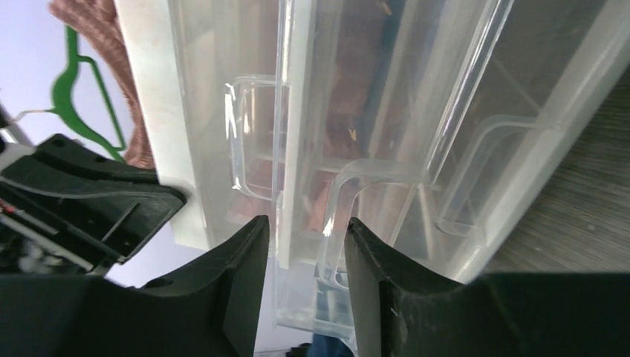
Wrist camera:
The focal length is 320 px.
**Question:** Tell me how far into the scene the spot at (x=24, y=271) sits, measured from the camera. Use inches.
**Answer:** In camera coordinates, the spot at (x=24, y=271) has a depth of 10.2 in.

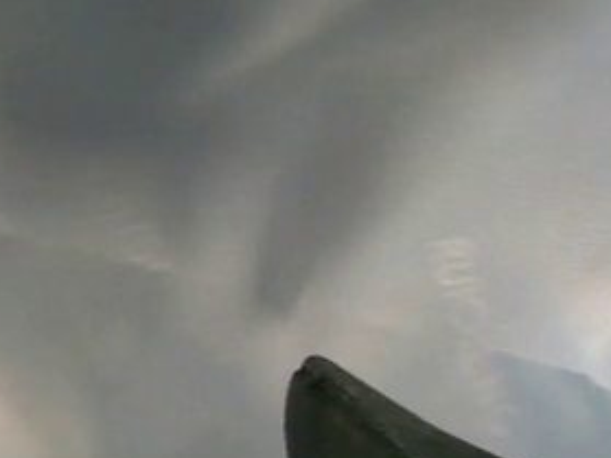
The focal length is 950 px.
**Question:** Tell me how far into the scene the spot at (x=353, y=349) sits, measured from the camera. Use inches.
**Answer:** In camera coordinates, the spot at (x=353, y=349) has a depth of 6.3 in.

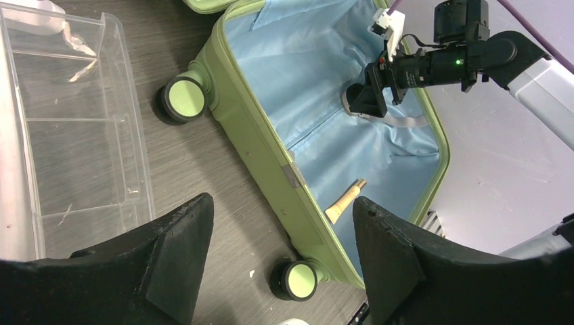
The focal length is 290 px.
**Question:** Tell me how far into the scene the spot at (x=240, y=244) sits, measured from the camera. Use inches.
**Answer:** In camera coordinates, the spot at (x=240, y=244) has a depth of 16.5 in.

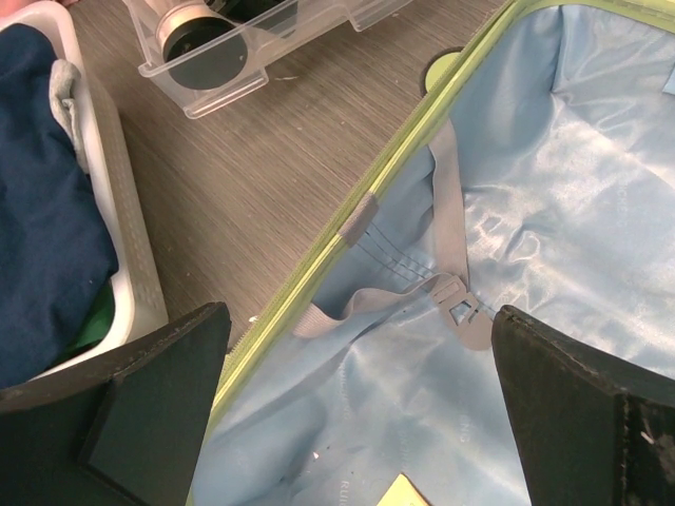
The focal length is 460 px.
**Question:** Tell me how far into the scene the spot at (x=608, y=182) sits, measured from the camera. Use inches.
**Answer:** In camera coordinates, the spot at (x=608, y=182) has a depth of 13.2 in.

